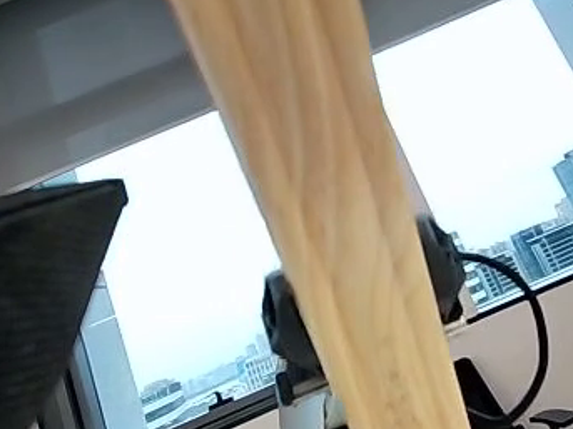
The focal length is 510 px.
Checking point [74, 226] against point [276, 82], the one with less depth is point [74, 226].
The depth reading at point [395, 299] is 15.2 centimetres.
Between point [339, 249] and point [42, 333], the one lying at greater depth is point [339, 249].
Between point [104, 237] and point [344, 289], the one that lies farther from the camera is point [344, 289].
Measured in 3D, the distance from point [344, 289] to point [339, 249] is 1.4 centimetres.
